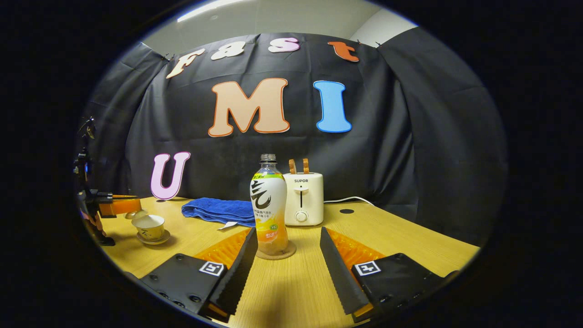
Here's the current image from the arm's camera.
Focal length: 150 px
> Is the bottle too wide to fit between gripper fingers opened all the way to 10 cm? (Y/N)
N
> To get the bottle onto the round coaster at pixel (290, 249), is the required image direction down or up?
Down
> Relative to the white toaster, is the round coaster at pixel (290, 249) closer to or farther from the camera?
Closer
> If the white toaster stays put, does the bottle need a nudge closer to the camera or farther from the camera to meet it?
Farther
